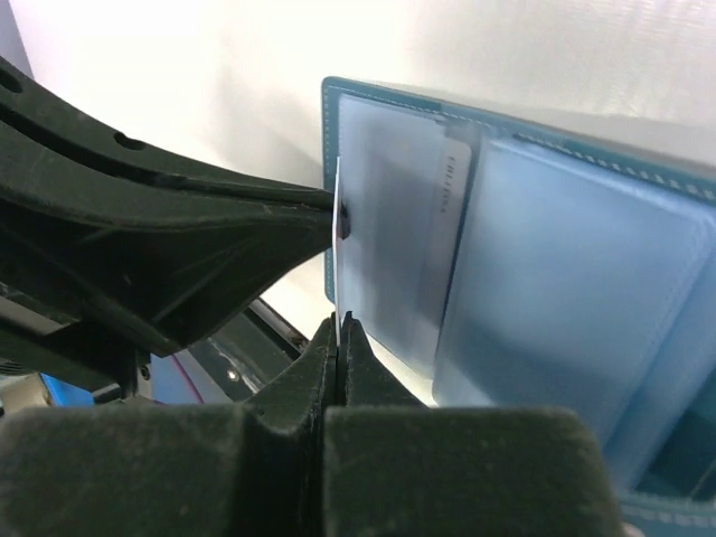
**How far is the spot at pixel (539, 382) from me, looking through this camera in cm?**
~12.9 cm

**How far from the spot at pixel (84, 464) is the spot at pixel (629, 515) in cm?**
~13.8 cm

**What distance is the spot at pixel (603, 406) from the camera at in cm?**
~11.8 cm

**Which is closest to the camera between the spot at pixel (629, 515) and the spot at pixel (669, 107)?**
The spot at pixel (669, 107)

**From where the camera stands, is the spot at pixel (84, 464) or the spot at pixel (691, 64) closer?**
The spot at pixel (84, 464)

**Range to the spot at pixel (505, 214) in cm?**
~12.0 cm

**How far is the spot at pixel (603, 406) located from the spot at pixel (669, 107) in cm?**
~7.6 cm

